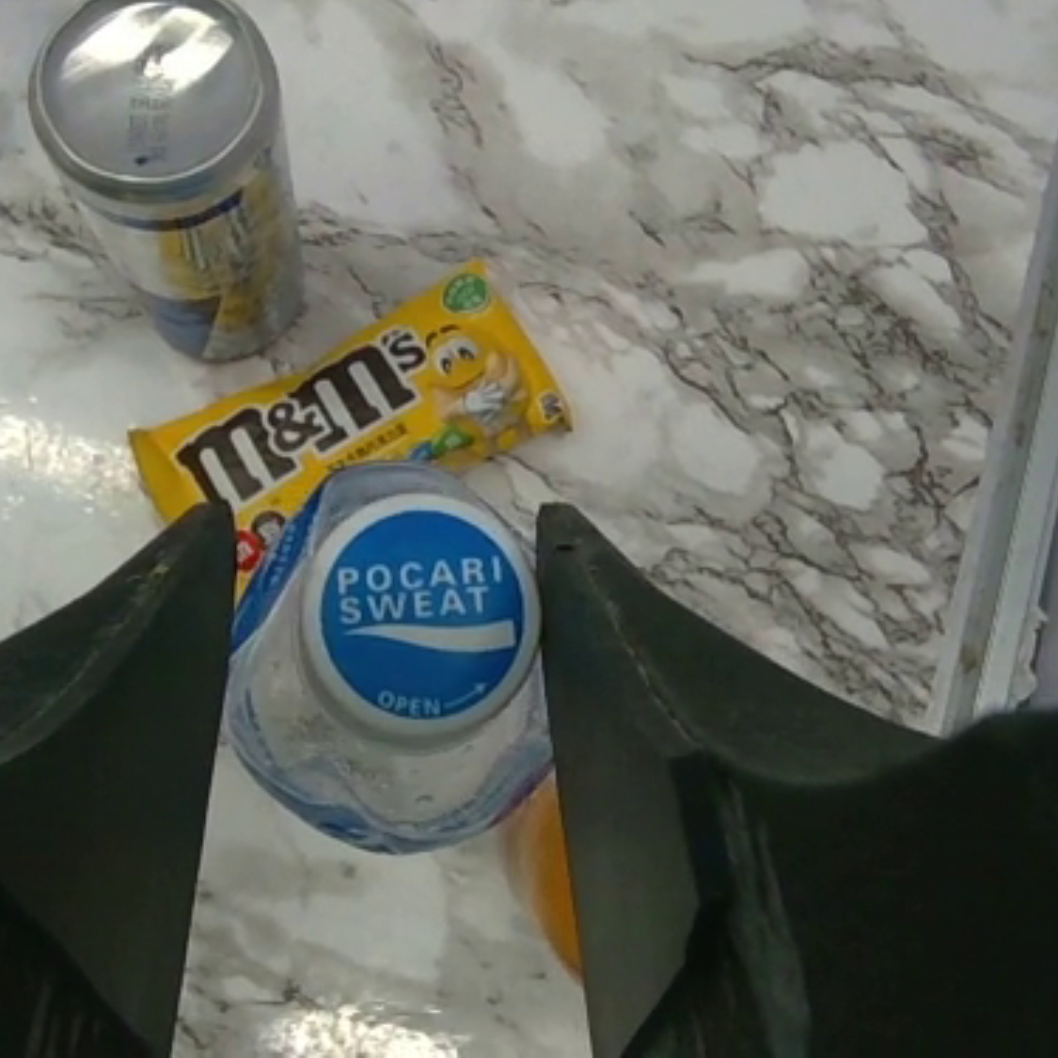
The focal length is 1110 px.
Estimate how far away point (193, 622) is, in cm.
12.1
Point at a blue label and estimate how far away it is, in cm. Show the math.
Pixel: (424, 599)
Edges: (417, 511), (428, 717)
Span in pixels = sqrt((428 - 417)^2 + (717 - 511)^2) = 206 px
Actual span: about 2.4 cm
Distance = focal length * actual span / span in pixels = 1110 * 2.4 / 206 = 12.9 cm
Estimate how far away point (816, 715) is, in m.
0.077
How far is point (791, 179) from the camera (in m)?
0.382
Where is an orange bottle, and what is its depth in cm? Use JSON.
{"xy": [537, 830], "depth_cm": 30.9}
